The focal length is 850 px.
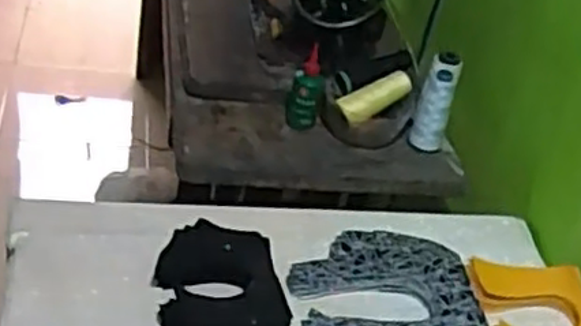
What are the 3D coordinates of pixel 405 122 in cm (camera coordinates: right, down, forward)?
(15.6, -5.5, 116.4)

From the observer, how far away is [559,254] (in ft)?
3.40

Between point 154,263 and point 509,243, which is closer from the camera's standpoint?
point 154,263

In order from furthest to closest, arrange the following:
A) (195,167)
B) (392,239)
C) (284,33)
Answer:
1. (284,33)
2. (195,167)
3. (392,239)

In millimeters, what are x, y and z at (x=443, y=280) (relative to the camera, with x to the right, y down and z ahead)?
(163, 125, 916)

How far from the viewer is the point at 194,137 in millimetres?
1134

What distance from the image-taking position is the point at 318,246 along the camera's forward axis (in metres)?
0.95

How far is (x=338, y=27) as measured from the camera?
122.2 centimetres

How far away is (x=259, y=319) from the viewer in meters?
0.82

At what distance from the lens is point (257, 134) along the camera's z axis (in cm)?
113.0

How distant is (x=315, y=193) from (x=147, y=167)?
3.301ft

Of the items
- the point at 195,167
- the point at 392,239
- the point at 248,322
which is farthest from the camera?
the point at 195,167

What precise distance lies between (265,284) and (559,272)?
341 mm

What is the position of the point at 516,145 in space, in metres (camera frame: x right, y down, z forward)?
(0.302, -0.024, 1.161)

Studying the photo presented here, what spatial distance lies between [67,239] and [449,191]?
519 mm

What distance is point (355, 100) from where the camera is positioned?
3.730 feet

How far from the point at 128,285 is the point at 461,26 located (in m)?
0.70

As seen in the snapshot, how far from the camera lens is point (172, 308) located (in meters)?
0.83

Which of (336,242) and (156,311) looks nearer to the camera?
(156,311)

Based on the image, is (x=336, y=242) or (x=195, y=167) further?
(x=195, y=167)

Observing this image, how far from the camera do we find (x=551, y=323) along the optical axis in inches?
36.08

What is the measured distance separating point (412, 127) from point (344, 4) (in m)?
0.20

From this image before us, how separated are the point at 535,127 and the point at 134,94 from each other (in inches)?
68.28
